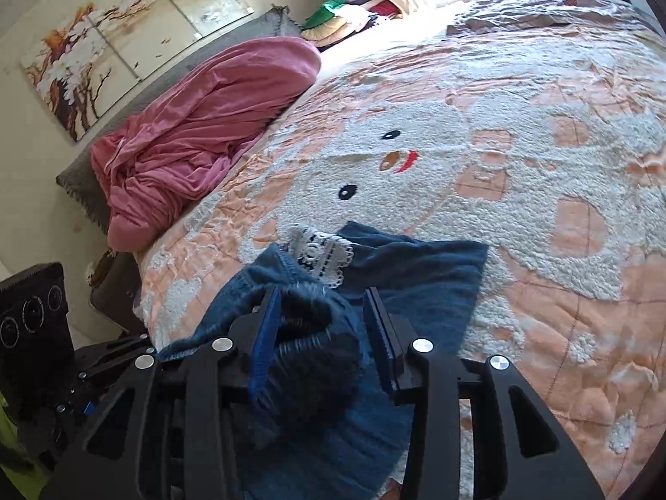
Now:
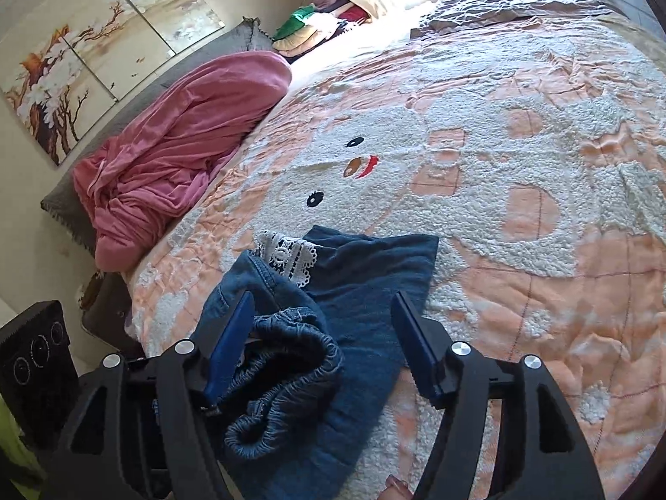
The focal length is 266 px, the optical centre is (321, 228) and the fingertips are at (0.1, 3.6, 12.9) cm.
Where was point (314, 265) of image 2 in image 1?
[348, 265]
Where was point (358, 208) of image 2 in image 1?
[396, 205]
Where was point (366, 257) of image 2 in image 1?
[410, 261]
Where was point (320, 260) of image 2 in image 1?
[356, 260]
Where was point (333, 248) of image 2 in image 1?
[371, 247]
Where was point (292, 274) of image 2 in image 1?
[323, 274]
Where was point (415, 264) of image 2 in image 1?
[463, 274]
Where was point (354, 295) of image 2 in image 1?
[393, 302]
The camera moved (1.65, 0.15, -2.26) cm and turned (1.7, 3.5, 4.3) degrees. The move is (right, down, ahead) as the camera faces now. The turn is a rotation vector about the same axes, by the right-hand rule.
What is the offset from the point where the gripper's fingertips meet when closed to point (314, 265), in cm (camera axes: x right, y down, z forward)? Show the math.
Same point in image 1: (348, 265)
Lens distortion: small
Corrected for the turn = (348, 265) rotated by (-1.7, -3.5, -4.3) degrees = (335, 271)
Shift in x = 335 − 314 = 21 px
Pixels from centre = 335 − 321 = 14 px
Depth = (focal length × move right − pixels from centre × move ahead) / shift = (266 × 1.65 − 14 × (-2.26)) / 21 = (438.9 − (-31.64)) / 21 = 470.54 / 21 = 22.4 cm
Right of the camera = (x − centre x) × depth / focal length = (314 − 321) × 22.4 / 266 = -0.6 cm
Down from the camera = (y − centre y) × depth / focal length = (265 − 228) × 22.4 / 266 = 3.1 cm
From the fingertips = (right, down, depth) − fingertips = (-0.6, 3.1, 22.4) − (0.1, 3.6, 12.9) = (-0.7, -0.5, 9.5) cm
If I closed now, would that point be between the fingertips? no
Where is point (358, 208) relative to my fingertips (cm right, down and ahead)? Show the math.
Same point in image 1: (396, 205)
Lens distortion: too large to triangulate
Depth ≈ 26.6 cm
Right of the camera = (x − centre x) × depth / focal length = (358 − 321) × 26.6 / 266 = 3.7 cm
Down from the camera = (y − centre y) × depth / focal length = (208 − 228) × 26.6 / 266 = -2.0 cm
From the fingertips = (right, down, depth) − fingertips = (3.7, -2.0, 26.6) − (0.1, 3.6, 12.9) = (3.6, -5.6, 13.7) cm
If I closed now, would that point be between the fingertips? no
